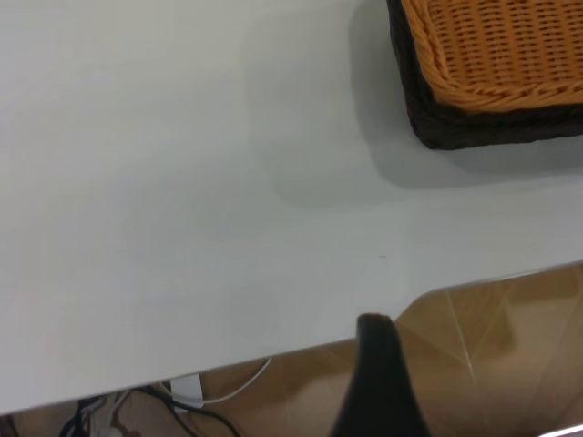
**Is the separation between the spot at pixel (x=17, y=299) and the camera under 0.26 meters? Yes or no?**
No

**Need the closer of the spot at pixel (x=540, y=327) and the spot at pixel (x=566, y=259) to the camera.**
spot at pixel (x=566, y=259)

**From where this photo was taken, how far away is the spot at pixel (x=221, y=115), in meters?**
0.509

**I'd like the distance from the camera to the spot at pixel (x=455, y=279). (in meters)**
0.470

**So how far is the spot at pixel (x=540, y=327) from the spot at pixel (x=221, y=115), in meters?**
0.981

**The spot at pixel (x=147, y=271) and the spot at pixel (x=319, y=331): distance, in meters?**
0.151

